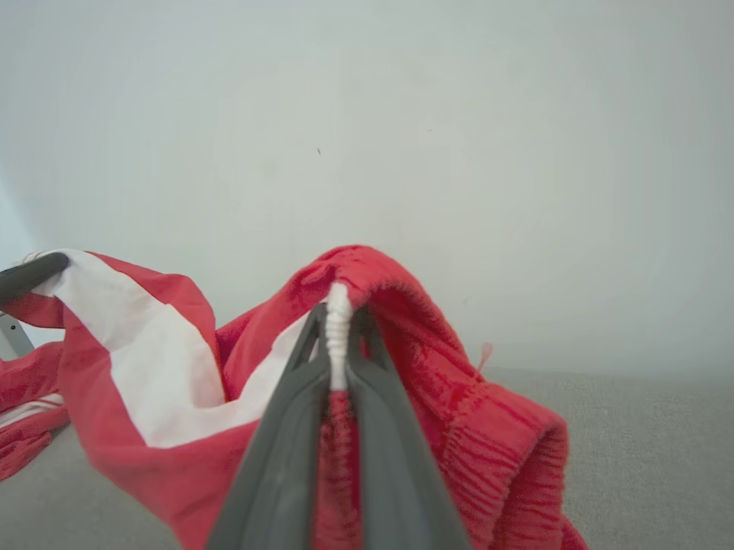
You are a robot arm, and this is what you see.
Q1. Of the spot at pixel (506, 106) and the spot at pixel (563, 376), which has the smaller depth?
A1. The spot at pixel (563, 376).

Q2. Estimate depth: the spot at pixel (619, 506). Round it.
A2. 9 inches.

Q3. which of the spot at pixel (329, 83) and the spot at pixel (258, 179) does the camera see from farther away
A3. The spot at pixel (258, 179).

